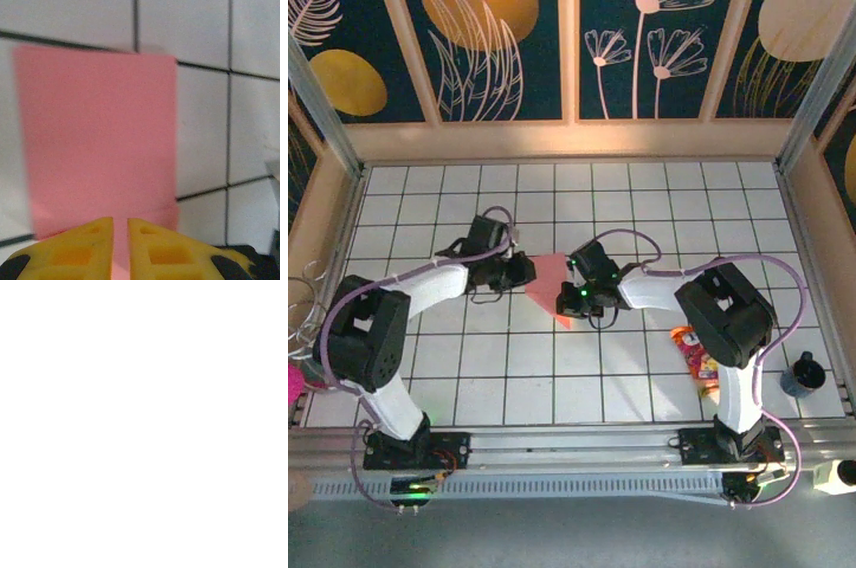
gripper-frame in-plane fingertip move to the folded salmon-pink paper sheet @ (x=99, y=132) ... Left by 0.011 m and up by 0.012 m
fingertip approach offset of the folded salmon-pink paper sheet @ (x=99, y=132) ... 0.062 m
